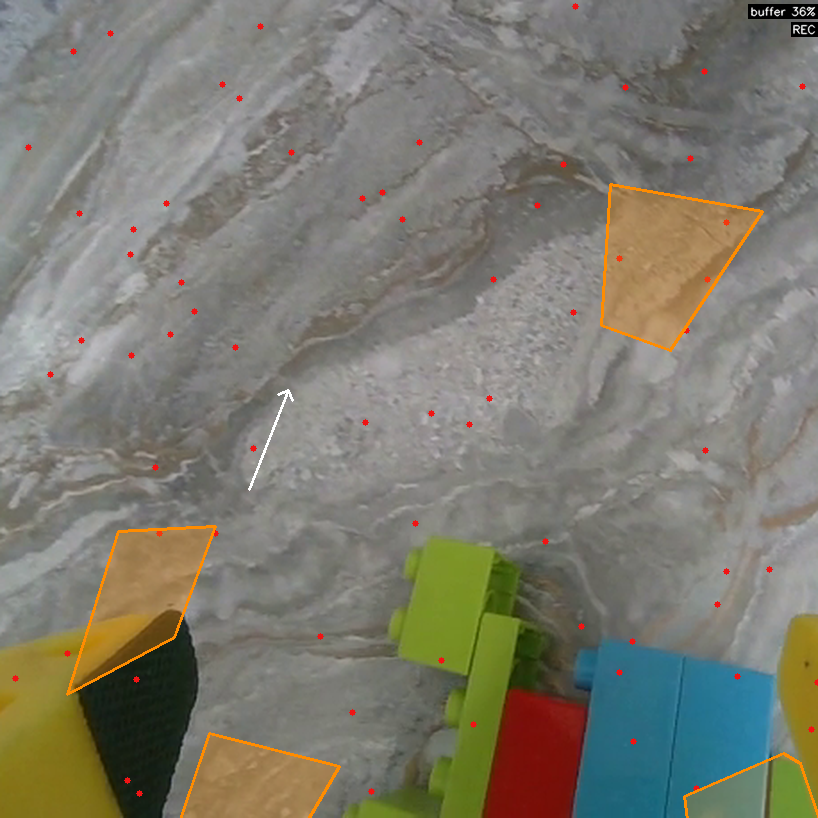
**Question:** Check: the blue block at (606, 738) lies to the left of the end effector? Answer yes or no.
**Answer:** no

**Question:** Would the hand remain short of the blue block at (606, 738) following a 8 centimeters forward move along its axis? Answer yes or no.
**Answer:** no

